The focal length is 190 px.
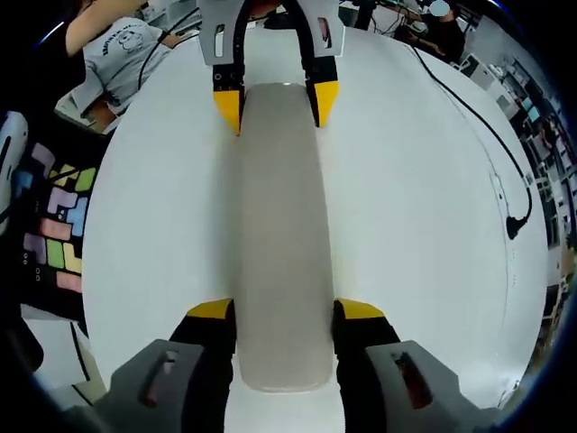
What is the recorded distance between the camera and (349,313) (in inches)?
3.24

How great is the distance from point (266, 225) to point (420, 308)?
5.67 inches

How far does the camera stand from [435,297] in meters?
0.118

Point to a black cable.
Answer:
[499, 138]

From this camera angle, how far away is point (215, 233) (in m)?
0.134

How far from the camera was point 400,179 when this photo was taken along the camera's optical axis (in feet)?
0.487

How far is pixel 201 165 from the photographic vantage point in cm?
15.1

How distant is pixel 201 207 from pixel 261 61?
0.223 meters

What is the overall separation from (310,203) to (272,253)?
36 millimetres

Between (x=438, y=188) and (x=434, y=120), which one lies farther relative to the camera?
(x=434, y=120)

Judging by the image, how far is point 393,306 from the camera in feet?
0.388

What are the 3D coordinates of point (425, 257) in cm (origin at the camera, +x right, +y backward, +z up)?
(11.8, -12.9, -3.6)

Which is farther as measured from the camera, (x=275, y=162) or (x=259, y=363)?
(x=275, y=162)

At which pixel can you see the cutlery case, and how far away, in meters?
(279, 234), 0.103 meters

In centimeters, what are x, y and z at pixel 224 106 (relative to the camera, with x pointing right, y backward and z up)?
(-4.8, -12.6, 8.5)

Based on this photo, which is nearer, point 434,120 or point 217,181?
point 217,181

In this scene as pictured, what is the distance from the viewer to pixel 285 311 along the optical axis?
0.090 meters

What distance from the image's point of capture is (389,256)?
5.10 inches

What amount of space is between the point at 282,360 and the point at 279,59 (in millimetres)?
328
